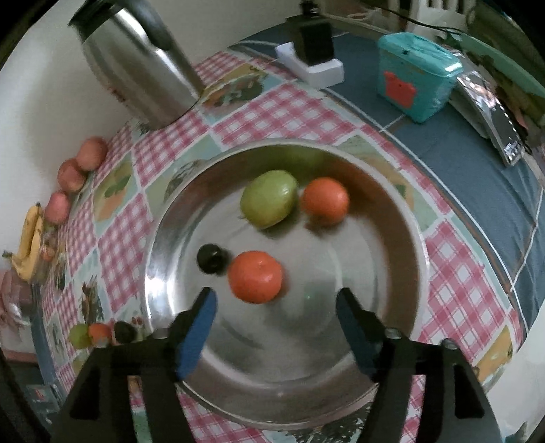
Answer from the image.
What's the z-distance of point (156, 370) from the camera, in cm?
5.0 cm, roughly.

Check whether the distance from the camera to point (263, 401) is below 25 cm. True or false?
True.

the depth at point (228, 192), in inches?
The camera is 8.1 in from point (228, 192).

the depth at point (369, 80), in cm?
I'd estimate 22.7 cm.

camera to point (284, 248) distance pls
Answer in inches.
It's about 7.2 in away.

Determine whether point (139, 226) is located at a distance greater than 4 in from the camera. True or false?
True.

